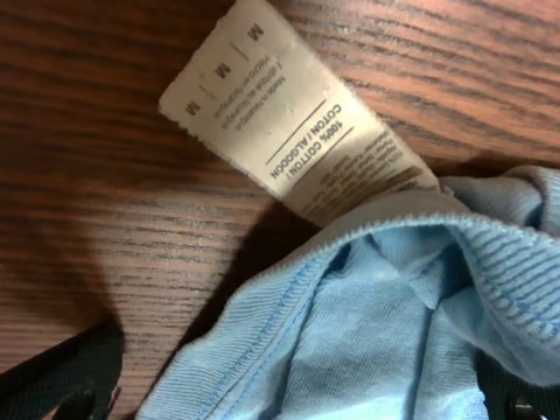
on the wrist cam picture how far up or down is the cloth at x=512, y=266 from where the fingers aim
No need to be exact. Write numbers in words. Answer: up: four centimetres
